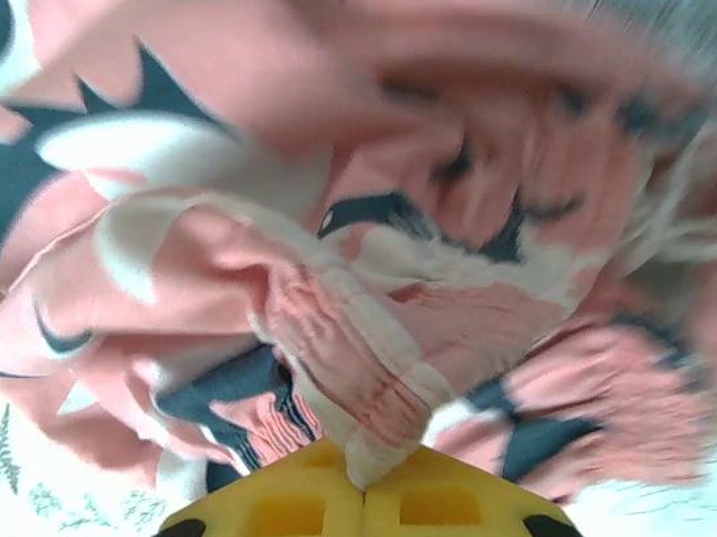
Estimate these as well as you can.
How far is the point at (641, 113) from where the picture was taken? [centimetres] Reply in plain English.
Answer:
Seen from the camera, the point at (641, 113) lies at a depth of 15.9 cm.
When you look at this picture and think about how far things are from the camera, which would you say is nearer, the point at (596, 64) or the point at (188, 510)? Reply in plain English.
Answer:
Out of the point at (596, 64) and the point at (188, 510), closest to the camera is the point at (188, 510).
For this image, determine the depth of the point at (704, 533). [centimetres] Reply in plain English.
Answer:
Along the camera's viewing axis, the point at (704, 533) is 15.7 cm out.
What's the depth of the point at (544, 75) in this frame? [centimetres] Reply in plain English.
Answer:
The range from the camera to the point at (544, 75) is 16.6 cm.
For the log: distance between the point at (596, 64) and the point at (5, 408)? [centimetres] Reply in plain English.
Answer:
Measured in 3D, the distance from the point at (596, 64) to the point at (5, 408) is 30.8 cm.
how far is it the point at (641, 113) to the point at (544, 75)
[centimetres] Reply in plain English.
Answer:
distance from the point at (641, 113) to the point at (544, 75) is roughly 3.2 cm
